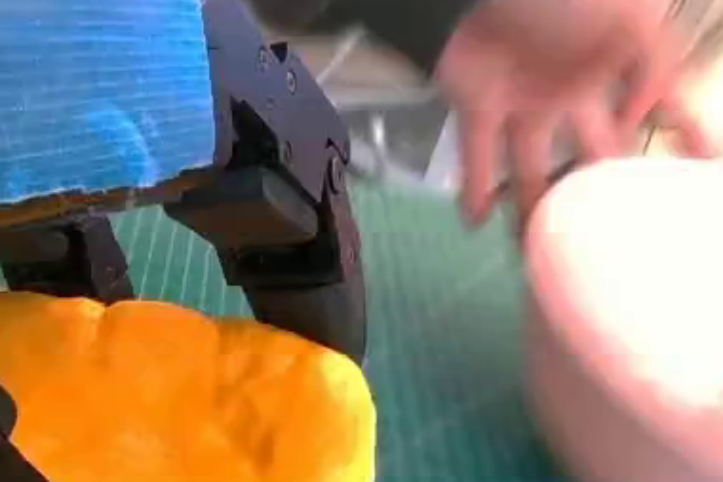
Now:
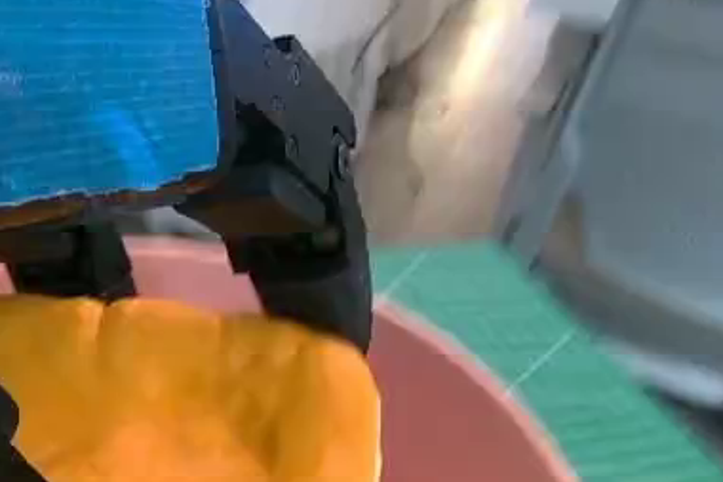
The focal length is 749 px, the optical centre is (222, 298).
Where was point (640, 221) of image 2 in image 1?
out of view
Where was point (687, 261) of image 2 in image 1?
out of view
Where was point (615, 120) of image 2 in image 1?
out of view
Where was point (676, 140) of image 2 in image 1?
out of view
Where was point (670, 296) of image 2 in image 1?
out of view
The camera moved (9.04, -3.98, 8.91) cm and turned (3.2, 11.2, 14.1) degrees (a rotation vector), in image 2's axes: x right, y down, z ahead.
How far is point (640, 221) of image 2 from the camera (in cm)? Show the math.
Same point in image 1: out of view, so can't triangulate
Depth by eye ~ 91.9 cm
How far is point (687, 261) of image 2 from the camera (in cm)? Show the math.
Same point in image 1: out of view, so can't triangulate
Depth by eye ~ 91.4 cm
